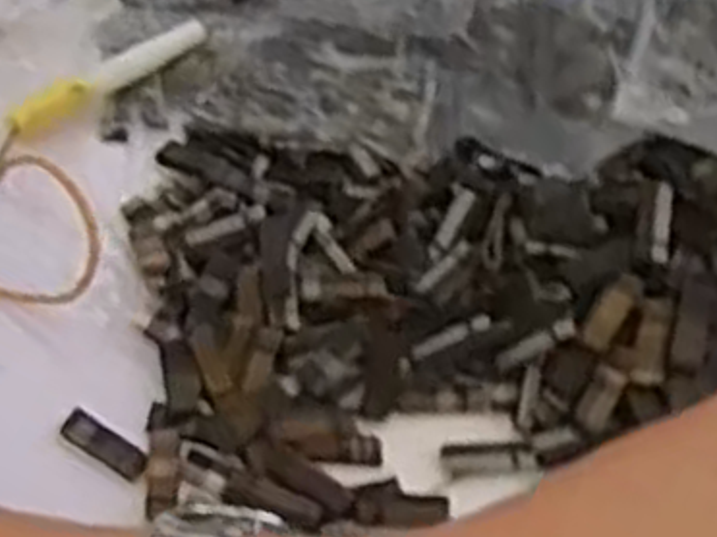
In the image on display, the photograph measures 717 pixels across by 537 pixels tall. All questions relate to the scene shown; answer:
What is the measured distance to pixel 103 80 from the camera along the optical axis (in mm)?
500

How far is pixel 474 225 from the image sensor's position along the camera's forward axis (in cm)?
46.7

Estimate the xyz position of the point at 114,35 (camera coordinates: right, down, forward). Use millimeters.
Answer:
(-95, -91, 526)

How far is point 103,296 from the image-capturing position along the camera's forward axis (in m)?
0.444

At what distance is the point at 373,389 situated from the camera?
17.40 inches

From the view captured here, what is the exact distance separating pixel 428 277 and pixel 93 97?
0.144 meters

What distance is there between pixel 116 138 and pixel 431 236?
0.407ft

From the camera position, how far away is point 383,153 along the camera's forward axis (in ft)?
1.641

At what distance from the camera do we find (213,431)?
0.430m

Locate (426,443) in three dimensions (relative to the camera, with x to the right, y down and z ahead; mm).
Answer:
(20, 54, 438)

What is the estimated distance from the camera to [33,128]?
48.4 cm

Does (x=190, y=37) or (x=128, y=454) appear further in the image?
(x=190, y=37)

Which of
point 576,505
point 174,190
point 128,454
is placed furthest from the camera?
point 174,190

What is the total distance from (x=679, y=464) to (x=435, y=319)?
144 mm

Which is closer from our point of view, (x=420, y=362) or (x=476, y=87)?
(x=420, y=362)

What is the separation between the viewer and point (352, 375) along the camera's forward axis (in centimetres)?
44.2

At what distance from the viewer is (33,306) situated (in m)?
0.444

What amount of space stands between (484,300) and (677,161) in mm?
80

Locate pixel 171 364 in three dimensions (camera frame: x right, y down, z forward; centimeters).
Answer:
(-6.0, 3.1, 43.9)

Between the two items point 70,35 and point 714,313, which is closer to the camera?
point 714,313

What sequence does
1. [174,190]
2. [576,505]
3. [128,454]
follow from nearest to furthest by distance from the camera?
[576,505], [128,454], [174,190]

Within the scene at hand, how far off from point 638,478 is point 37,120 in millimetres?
264

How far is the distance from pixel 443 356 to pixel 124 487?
110 millimetres
